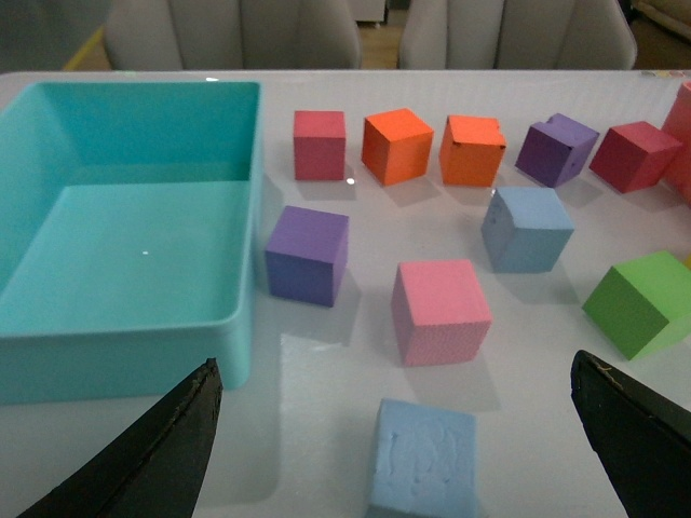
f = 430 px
| the green cube at [639, 304] distance along gripper axis | 0.200 metres |
| the turquoise bin at [137, 256] lateral offset from jaws | 0.213 metres to the left |
| the block at [439, 310] sideways correction | 0.061 metres to the right |
| the pink cube at [317, 130] separation from fingertips | 0.419 metres |
| forward distance from the fingertips along the approach axis to the turquoise bin at [137, 256] | 0.294 metres |
